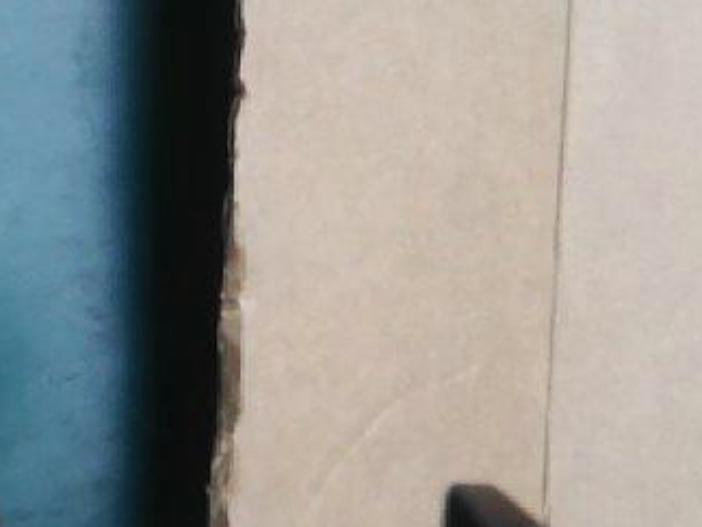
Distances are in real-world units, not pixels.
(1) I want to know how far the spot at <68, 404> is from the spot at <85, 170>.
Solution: roughly 40 millimeters
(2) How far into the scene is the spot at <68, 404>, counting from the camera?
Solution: Roughly 178 millimeters.
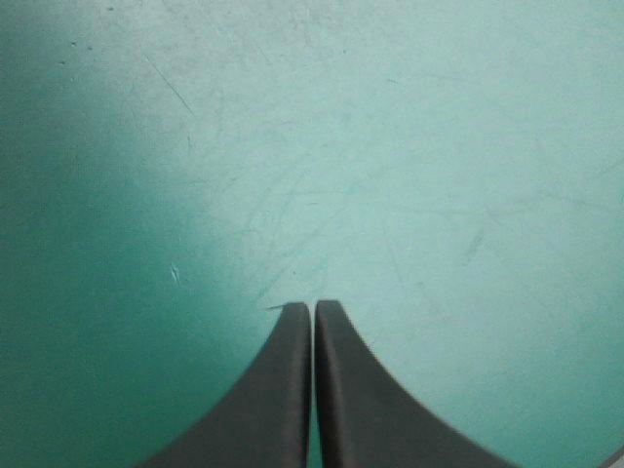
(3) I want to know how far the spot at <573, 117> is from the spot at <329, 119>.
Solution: roughly 135 millimeters
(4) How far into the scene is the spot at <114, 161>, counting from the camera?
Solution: Roughly 250 millimeters.
